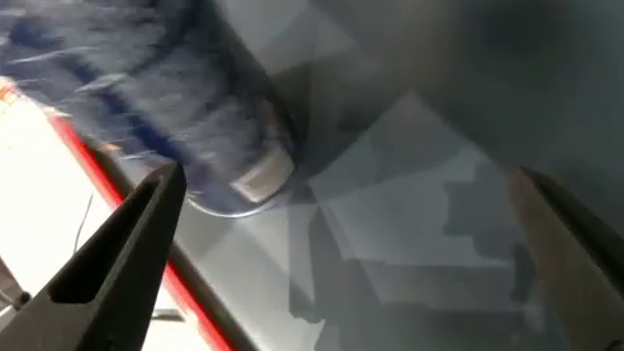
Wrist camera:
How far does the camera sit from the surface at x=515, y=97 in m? 0.224 metres
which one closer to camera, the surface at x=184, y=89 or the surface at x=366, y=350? the surface at x=184, y=89
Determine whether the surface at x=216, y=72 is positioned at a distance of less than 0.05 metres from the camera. no
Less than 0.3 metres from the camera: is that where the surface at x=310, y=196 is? yes
